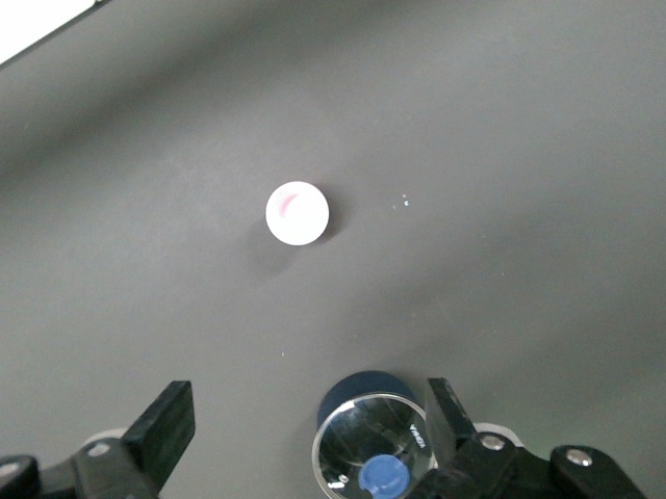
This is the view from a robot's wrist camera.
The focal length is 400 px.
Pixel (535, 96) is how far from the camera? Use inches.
22.7 in
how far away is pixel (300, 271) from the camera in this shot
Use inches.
23.0 in
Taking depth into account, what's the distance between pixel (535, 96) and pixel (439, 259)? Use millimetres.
272 mm
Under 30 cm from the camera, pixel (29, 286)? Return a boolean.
false
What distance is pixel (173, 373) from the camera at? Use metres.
0.588 m
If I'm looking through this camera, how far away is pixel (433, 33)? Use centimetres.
55.7 cm
